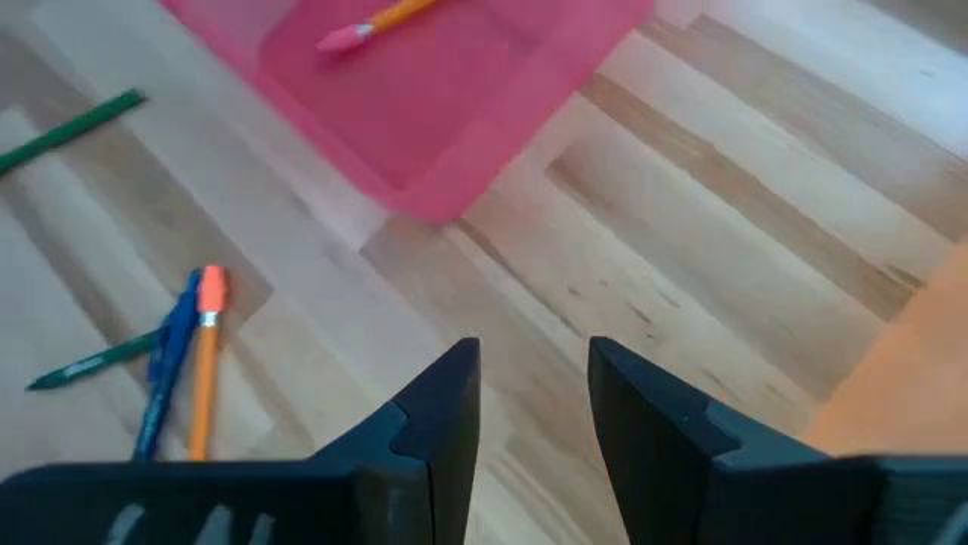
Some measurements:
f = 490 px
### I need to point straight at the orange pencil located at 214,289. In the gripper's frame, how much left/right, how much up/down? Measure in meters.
Left 0.157m, then down 0.041m.

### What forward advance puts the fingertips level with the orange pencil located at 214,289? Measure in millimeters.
139mm.

